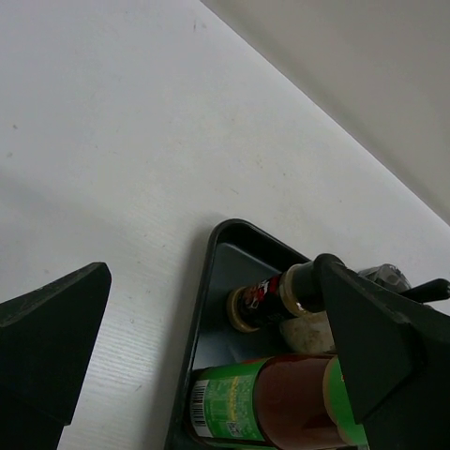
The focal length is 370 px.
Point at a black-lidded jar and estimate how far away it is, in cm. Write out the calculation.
Position in the image: (287, 295)
Opposite edges: (268, 278), (281, 321)
Span in pixels = sqrt((281 - 268)^2 + (321 - 278)^2) = 45 px
Actual span ≈ 3.4 cm
Distance = focal length * actual span / span in pixels = 370 * 3.4 / 45 = 28.0 cm
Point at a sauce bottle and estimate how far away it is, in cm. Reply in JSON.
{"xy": [283, 402], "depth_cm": 19.2}
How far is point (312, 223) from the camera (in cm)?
45.7
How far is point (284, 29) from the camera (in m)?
0.544
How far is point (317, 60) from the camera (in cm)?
57.4
